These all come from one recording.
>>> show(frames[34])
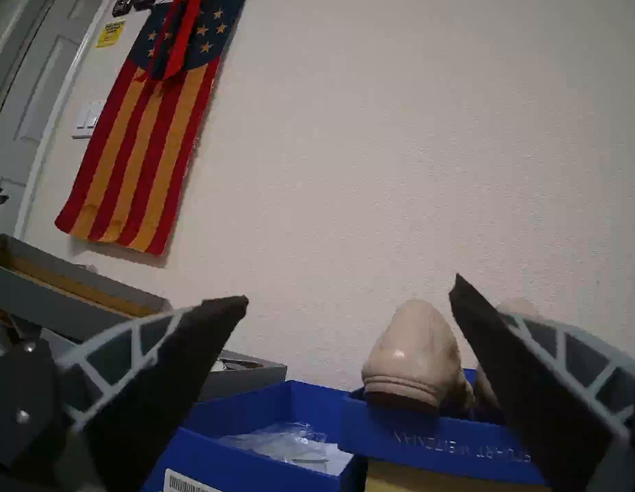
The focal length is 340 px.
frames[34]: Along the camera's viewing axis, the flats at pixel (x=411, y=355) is 0.198 metres out.
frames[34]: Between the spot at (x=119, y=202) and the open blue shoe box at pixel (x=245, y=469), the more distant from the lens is the spot at (x=119, y=202).
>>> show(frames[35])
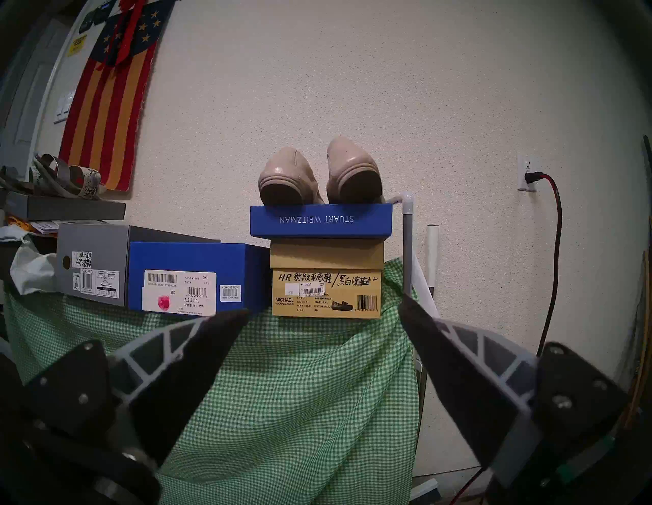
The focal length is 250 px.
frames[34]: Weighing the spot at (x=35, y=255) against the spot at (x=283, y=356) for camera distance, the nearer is the spot at (x=35, y=255).
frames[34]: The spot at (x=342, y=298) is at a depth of 0.601 metres.
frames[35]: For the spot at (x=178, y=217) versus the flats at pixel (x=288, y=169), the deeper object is the spot at (x=178, y=217).
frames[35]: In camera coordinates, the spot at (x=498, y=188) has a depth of 0.632 metres.
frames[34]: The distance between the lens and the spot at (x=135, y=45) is 0.865 metres.
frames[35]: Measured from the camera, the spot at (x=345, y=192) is 0.261 metres away.
